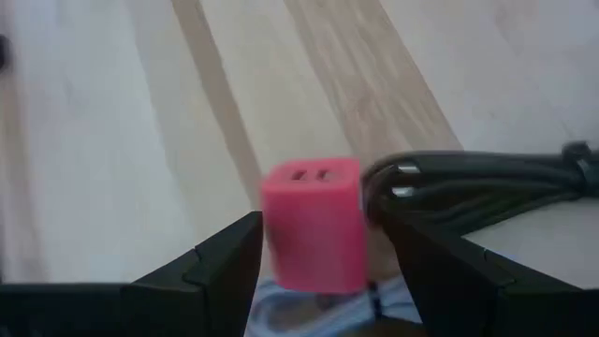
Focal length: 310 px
The left-right offset of the pink charger near (x=314, y=225) with respect to the end effector is 0.2in left.
